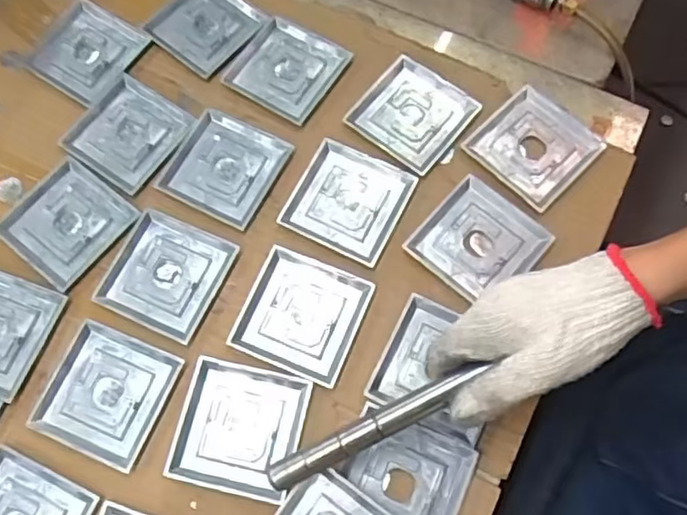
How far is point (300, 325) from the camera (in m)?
0.488
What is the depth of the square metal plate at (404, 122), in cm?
55.2
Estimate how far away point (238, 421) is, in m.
0.459
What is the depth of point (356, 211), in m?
0.523
